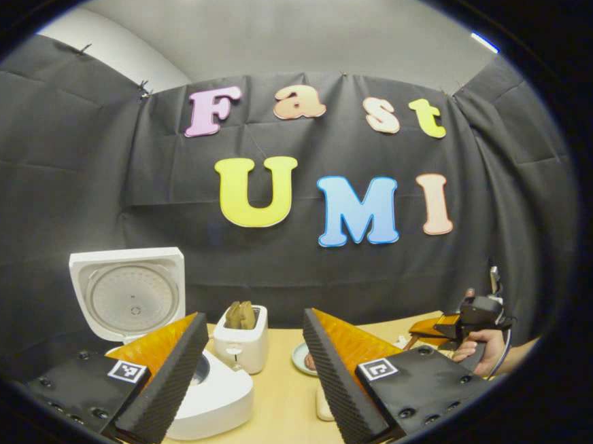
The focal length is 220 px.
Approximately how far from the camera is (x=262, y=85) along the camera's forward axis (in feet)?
3.111

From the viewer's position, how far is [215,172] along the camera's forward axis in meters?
0.895

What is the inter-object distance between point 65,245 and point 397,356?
1.028 m

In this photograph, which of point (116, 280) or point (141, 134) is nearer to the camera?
point (116, 280)

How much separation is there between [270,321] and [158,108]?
1.457 m

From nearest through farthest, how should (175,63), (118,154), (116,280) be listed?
(116,280) < (118,154) < (175,63)

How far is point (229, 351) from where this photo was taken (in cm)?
45.9

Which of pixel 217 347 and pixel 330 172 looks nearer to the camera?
pixel 217 347

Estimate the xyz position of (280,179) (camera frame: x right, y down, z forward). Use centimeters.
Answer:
(-6.4, -20.4, 90.1)

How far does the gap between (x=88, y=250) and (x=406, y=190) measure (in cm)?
144.5

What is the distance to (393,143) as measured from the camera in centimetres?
90.4

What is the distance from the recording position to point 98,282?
0.873 ft

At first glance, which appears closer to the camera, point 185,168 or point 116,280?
point 116,280

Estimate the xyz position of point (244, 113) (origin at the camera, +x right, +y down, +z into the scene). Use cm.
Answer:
(-23.2, -61.4, 93.2)

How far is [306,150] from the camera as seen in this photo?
0.917 metres

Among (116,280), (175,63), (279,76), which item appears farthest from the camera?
(175,63)

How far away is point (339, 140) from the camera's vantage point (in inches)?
35.84

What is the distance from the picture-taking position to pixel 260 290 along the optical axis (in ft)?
2.929

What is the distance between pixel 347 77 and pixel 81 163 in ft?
4.706

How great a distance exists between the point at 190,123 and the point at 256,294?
3.328ft

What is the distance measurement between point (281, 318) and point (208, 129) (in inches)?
43.24

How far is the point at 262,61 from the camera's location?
1.915m

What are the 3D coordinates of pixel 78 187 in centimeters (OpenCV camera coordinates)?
(-90.7, -17.1, 55.8)
